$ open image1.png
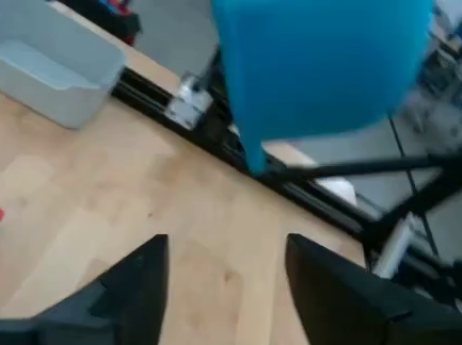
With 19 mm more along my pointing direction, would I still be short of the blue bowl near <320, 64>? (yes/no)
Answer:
Yes.
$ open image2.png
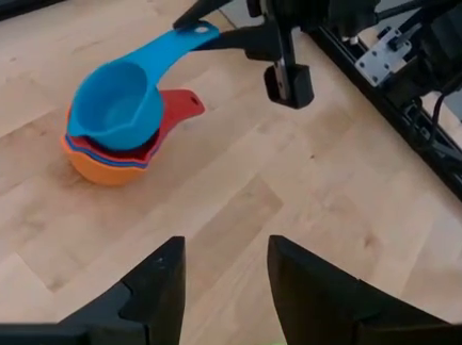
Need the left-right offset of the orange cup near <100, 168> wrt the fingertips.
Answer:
Left by 92 mm.
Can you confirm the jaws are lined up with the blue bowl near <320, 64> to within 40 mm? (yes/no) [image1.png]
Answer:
No.
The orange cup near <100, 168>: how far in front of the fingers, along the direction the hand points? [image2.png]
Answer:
185 mm.
